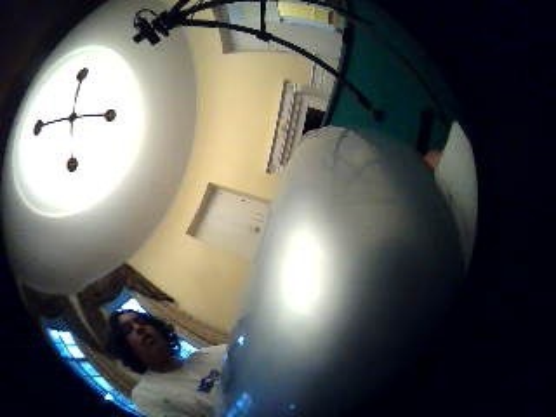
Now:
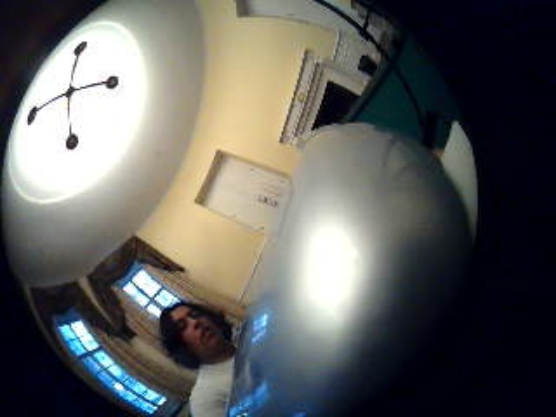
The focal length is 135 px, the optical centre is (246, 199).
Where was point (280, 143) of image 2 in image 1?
[267, 173]
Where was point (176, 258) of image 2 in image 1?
[165, 287]
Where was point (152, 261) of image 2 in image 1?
[141, 289]
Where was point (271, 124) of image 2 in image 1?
[258, 155]
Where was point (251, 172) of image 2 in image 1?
[241, 203]
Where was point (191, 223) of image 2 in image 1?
[182, 253]
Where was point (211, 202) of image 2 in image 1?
[201, 233]
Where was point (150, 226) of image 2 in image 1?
[141, 255]
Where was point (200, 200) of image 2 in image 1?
[191, 232]
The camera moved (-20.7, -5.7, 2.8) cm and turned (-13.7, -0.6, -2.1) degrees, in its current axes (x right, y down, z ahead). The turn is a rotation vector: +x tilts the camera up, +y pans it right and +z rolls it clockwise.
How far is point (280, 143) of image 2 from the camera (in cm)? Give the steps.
Match in image 1: (267, 173)
Lens distortion: small
Without the rotation = (267, 173) rotated by (13.7, 0.6, 2.1) degrees = (272, 138)
Shift in x = 272 - 280 = -8 px, too small to triangulate
Estimated depth ≈ 292.3 cm
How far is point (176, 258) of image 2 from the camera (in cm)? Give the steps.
Match in image 1: (165, 287)
Lens distortion: too large to triangulate
Estimated depth ≈ 256.8 cm
